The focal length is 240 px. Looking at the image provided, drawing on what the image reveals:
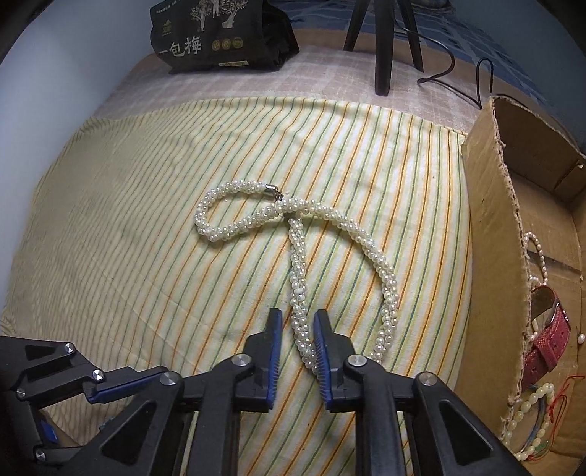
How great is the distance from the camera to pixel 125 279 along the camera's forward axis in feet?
0.479

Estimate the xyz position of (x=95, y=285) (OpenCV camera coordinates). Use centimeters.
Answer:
(-17.2, 3.8, 14.8)

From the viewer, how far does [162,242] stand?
0.152 meters

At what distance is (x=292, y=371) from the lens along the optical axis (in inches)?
4.29

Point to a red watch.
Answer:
(548, 339)

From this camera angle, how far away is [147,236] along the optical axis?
0.157m

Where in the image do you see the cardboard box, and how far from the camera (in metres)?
(487,201), 0.095 metres

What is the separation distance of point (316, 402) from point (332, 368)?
0.047 meters

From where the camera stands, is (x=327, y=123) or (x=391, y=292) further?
(x=327, y=123)

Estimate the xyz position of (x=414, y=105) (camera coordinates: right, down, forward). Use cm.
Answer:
(11.8, -13.2, 18.2)

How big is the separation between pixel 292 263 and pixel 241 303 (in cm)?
3.7

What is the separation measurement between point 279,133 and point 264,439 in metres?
0.212

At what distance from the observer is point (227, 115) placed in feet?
0.650

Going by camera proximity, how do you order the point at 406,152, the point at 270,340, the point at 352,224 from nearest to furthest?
1. the point at 270,340
2. the point at 352,224
3. the point at 406,152

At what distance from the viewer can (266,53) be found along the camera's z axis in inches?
8.45

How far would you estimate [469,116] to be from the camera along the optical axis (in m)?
0.174

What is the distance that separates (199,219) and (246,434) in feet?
0.451

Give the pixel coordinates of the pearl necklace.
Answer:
[301,256]

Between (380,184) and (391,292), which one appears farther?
(380,184)

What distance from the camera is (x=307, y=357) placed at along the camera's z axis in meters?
0.108
